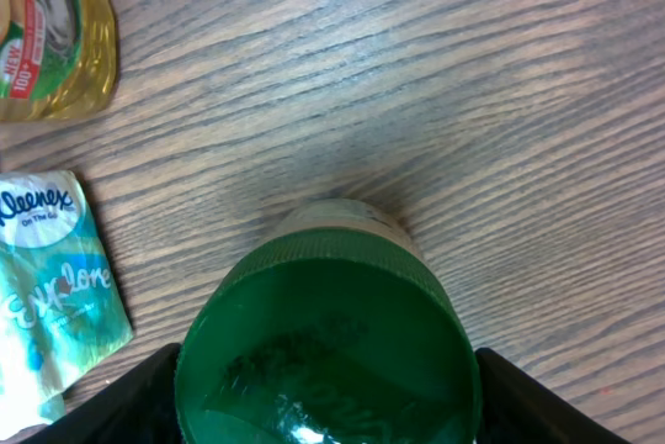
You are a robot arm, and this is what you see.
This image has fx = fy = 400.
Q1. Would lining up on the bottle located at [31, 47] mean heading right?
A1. No.

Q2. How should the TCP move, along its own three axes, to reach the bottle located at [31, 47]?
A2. Left 8.9 centimeters, then up 6.9 centimeters, then forward 5.1 centimeters.

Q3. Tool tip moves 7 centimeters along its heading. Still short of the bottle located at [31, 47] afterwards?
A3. No.

